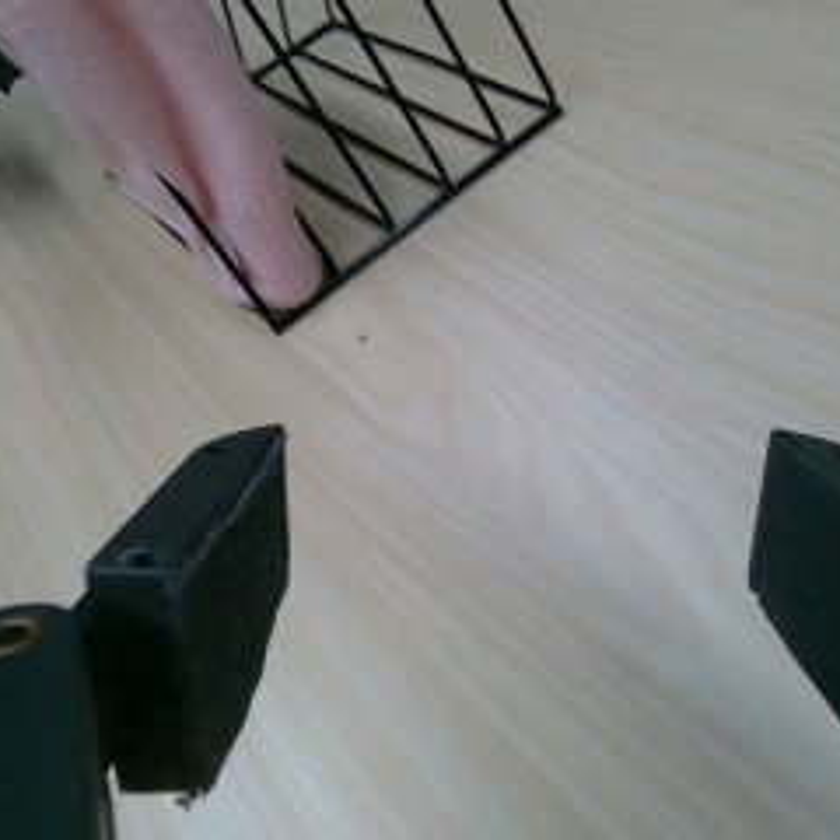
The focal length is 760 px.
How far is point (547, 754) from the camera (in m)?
0.188
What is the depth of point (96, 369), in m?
0.320
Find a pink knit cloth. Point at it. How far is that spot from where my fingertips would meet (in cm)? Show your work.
Where the fingertips would meet: at (506, 464), depth ≈ 11.2 cm
Pink knit cloth: at (131, 64), depth ≈ 24.9 cm
Forward = object depth − fingertip depth = 24.9 − 11.2 = 13.7 cm
Right of the fingertips ≈ -11.3 cm
Down from the fingertips ≈ -12.3 cm
Total distance = √(forward² + right² + down²) = √(13.7² + (-11.3)² + (-12.3)²) = 21.6 cm
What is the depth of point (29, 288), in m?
0.371
